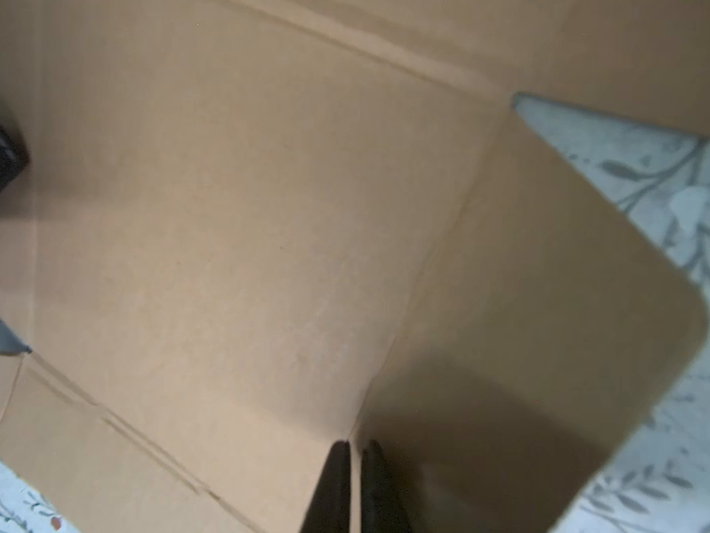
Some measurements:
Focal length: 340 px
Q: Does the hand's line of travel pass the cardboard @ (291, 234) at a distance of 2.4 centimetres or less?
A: Nope
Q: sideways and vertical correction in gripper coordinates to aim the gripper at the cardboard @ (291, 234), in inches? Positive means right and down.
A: -1, -2
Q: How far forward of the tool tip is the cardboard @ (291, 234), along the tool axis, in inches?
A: 1
